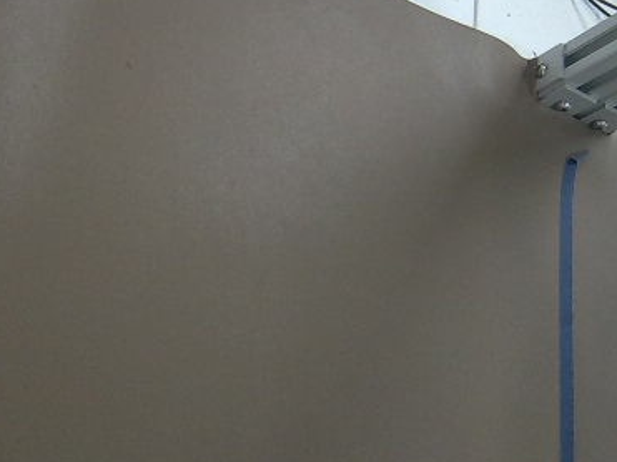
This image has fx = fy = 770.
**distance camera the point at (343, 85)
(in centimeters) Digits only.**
41.2

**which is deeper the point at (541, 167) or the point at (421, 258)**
point at (541, 167)

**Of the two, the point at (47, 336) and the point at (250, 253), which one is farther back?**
point at (250, 253)

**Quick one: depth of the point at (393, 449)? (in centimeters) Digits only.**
36.5

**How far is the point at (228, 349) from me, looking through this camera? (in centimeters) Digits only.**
33.7

